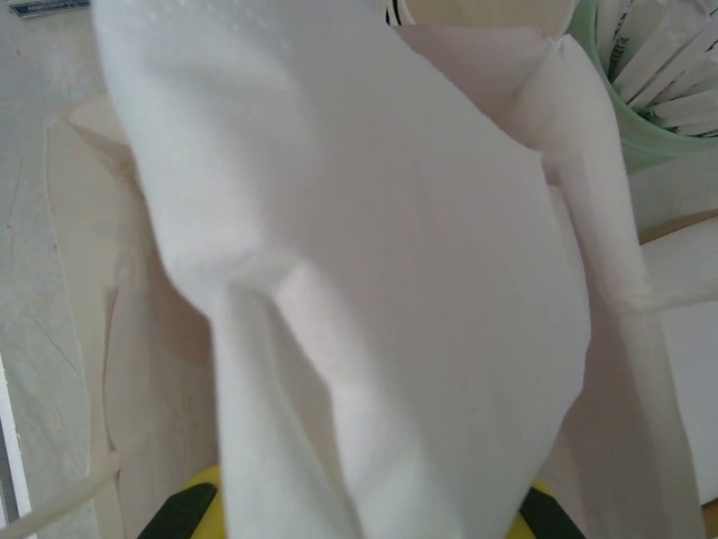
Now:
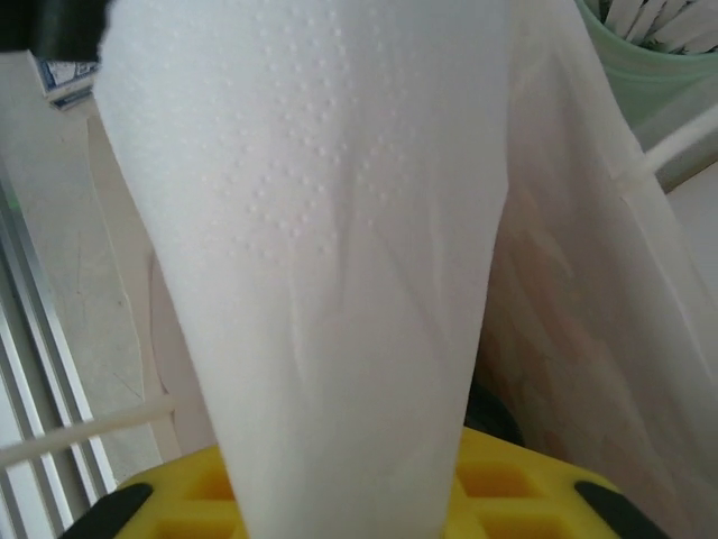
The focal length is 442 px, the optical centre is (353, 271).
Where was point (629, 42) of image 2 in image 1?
[631, 107]
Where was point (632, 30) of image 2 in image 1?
[636, 98]
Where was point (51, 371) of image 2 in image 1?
out of view
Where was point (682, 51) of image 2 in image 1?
[675, 129]
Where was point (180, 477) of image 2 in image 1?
on the gripper
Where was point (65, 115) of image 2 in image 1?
[25, 24]
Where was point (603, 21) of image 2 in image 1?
[611, 81]
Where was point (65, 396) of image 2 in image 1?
out of view
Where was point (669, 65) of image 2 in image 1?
[659, 139]
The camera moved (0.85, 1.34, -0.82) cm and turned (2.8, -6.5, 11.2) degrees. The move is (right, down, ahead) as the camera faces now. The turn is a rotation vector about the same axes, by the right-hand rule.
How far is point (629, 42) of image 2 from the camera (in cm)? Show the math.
In image 1: (631, 107)
Lens distortion: small
Without the rotation = (631, 107) rotated by (-2.8, 6.5, -11.2) degrees = (661, 61)
Shift in x = 661 - 629 = 32 px
Pixels from centre = 661 - 353 = 308 px
Depth = (focal length * move right - pixels from centre * move ahead) / shift = (442 * 0.85 - 308 * (-0.82)) / 32 = (375.7 - (-252.56)) / 32 = 628.26 / 32 = 19.6 cm
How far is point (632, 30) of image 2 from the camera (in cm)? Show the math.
In image 1: (636, 98)
Lens distortion: small
Without the rotation = (636, 98) rotated by (-2.8, 6.5, -11.2) degrees = (664, 51)
Shift in x = 664 - 632 = 32 px
Pixels from centre = 664 - 353 = 311 px
Depth = (focal length * move right - pixels from centre * move ahead) / shift = (442 * 0.85 - 311 * (-0.82)) / 32 = (375.7 - (-255.02)) / 32 = 630.72 / 32 = 19.7 cm
